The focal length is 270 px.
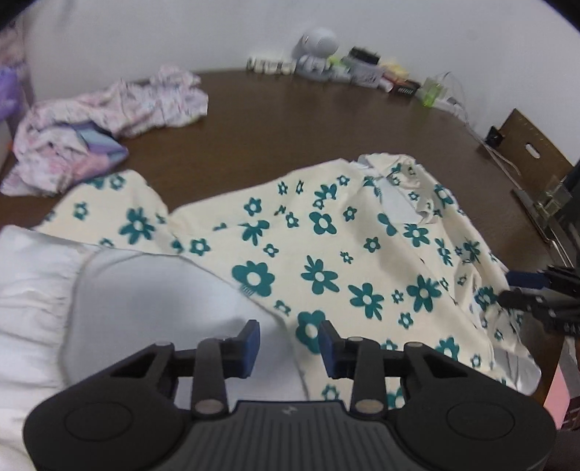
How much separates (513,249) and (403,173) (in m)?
0.240

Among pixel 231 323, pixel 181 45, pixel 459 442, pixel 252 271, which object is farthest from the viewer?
pixel 181 45

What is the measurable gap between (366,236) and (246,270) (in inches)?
4.38

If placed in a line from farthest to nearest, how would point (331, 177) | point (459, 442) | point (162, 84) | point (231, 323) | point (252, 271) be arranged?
point (162, 84) > point (331, 177) > point (252, 271) > point (231, 323) > point (459, 442)

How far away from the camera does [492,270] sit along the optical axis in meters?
0.240

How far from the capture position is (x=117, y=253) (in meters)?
0.184

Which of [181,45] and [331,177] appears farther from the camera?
[181,45]

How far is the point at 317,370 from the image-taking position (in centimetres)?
16.2

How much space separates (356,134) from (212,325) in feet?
1.187

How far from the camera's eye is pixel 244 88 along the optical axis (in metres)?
0.451

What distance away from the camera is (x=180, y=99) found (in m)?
0.330

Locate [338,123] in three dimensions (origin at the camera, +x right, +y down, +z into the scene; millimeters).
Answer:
(79, -186, 420)

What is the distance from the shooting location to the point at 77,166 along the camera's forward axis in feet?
0.731

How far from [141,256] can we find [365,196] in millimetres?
209

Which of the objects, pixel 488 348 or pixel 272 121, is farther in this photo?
pixel 272 121

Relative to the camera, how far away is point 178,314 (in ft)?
0.558

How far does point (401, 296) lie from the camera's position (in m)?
0.210

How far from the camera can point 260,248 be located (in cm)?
21.8

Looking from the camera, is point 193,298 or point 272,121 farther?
point 272,121

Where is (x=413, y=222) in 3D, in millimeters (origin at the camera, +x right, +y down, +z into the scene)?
(137, -17, 282)

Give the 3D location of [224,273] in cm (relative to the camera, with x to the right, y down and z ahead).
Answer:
(-4.9, 2.8, 19.6)

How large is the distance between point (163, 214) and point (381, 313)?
0.186 metres
